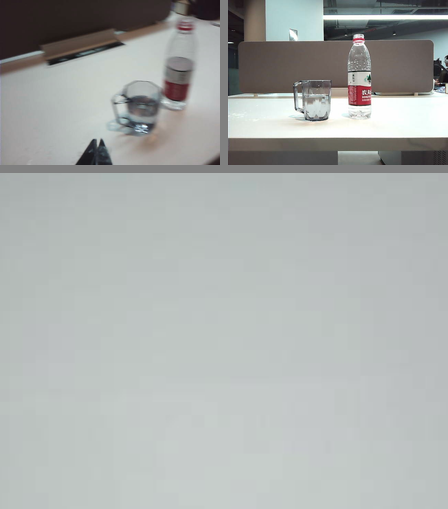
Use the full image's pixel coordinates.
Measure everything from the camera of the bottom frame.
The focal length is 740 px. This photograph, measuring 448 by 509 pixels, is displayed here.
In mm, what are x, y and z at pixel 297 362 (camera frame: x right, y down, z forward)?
(34, 10, 346)

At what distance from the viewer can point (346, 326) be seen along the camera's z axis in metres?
0.367

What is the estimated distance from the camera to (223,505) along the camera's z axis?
0.273 meters

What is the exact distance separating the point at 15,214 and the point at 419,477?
0.364 m

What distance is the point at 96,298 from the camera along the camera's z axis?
414 millimetres

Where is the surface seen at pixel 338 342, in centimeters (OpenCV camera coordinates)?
(5.4, 0.1, 35.7)

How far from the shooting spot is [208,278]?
1.384 ft

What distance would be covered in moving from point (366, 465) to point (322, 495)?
0.023m

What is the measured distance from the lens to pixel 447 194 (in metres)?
0.480

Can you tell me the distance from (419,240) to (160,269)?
0.484ft

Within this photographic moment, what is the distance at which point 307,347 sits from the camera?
35.5 cm

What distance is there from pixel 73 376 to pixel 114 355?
0.024 m

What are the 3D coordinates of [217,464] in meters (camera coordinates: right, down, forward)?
(-0.003, 0.049, 0.293)

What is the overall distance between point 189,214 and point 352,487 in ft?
0.887

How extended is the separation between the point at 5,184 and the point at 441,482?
0.431 m

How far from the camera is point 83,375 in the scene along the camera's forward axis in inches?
13.87

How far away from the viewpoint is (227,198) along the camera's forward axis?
1.678ft

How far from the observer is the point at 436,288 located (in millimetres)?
388
